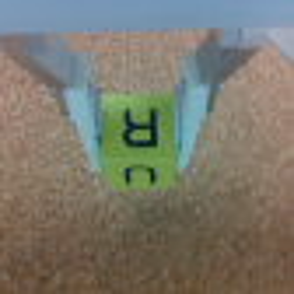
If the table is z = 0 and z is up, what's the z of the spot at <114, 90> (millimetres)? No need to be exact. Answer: 0 mm
